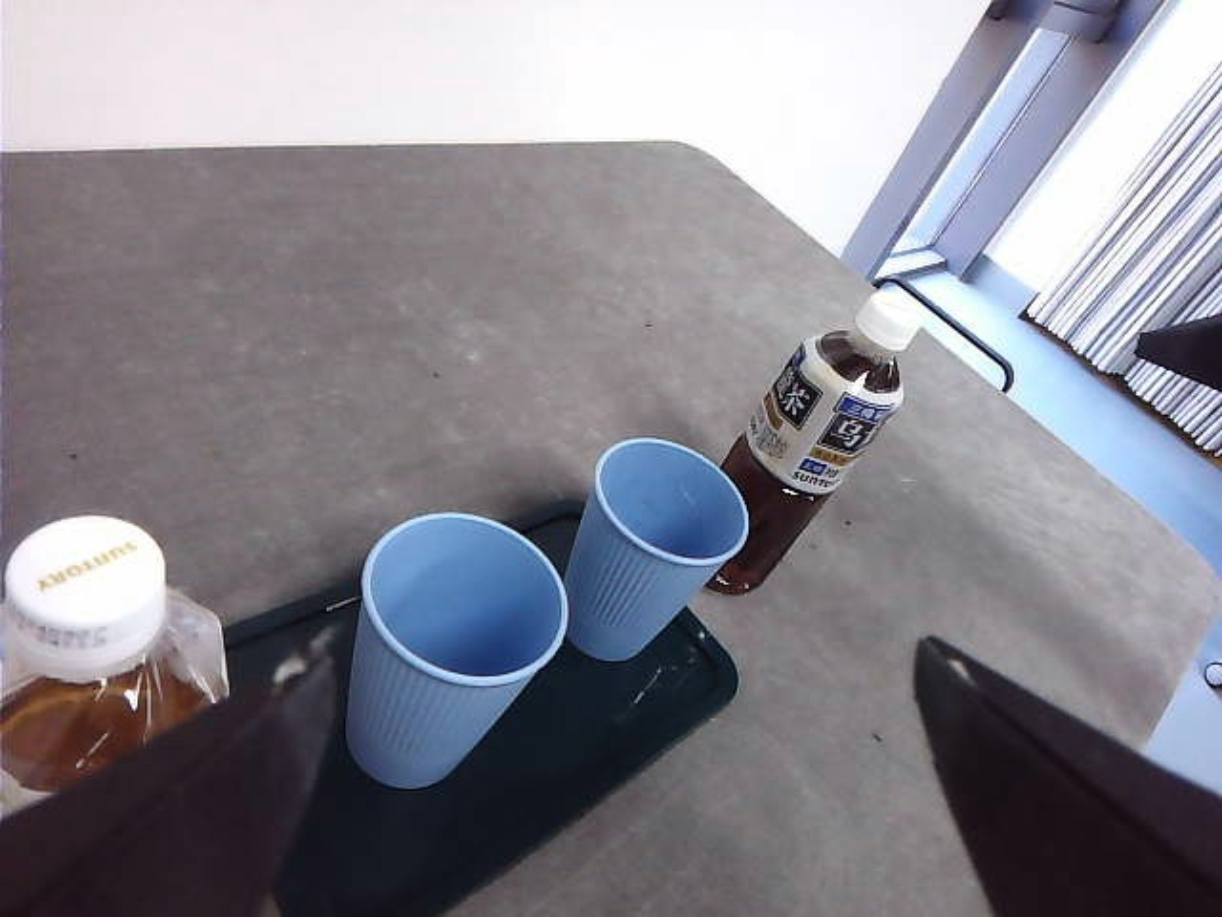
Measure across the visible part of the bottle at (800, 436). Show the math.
Actual size ≈ 6.1 cm
Opposite edges: (759, 405), (846, 470)
Size in the image = √((846 - 759)² + (470 - 405)²) = 109 px
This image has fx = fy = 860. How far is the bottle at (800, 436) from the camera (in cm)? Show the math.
Depth = focal length × actual size / size in the image = 860 × 6.1 / 109 = 48.1 cm
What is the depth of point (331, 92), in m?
0.733
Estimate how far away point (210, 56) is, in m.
0.640
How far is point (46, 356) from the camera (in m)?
0.491
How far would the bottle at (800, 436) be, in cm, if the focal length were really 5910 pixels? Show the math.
Depth = focal length × actual size / size in the image = 5910 × 6.1 / 109 = 330.7 cm
